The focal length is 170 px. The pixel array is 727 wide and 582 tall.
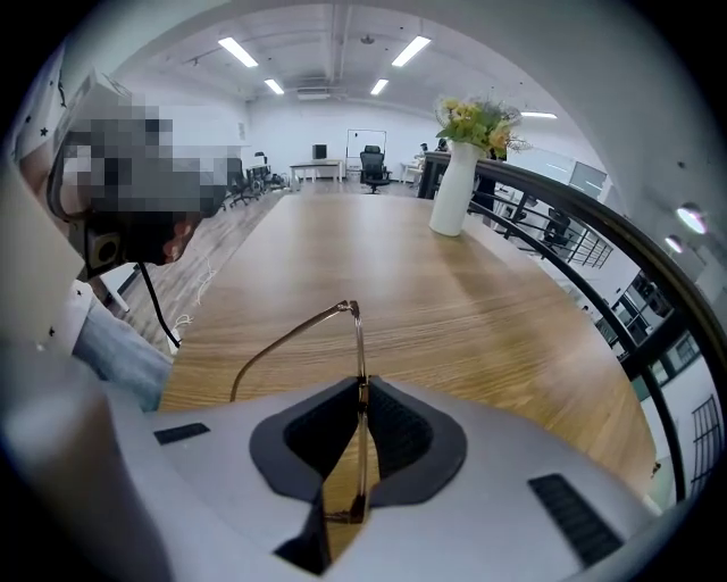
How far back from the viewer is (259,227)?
39.5cm

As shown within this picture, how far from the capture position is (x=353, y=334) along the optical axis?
0.191 metres

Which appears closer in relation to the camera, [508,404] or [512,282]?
[508,404]

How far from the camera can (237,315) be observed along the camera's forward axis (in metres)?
0.195

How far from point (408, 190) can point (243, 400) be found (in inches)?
206.43

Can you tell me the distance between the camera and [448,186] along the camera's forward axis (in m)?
0.371

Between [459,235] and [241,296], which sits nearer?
[241,296]

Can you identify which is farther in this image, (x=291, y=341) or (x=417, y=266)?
(x=417, y=266)

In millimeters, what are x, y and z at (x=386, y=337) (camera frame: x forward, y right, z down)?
(193, 25, 52)

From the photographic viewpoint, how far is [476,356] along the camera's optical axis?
0.176 m

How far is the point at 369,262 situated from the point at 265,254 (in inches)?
8.14

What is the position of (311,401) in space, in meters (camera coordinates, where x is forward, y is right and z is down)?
(0.073, -0.026, 0.054)

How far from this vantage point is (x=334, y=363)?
0.165 meters

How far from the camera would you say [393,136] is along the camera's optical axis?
13.010 ft

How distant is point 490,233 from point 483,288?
1.244 feet

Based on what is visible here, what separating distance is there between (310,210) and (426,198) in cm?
106.0

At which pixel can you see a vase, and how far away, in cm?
[454, 188], 35.9 cm

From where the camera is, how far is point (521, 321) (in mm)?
219
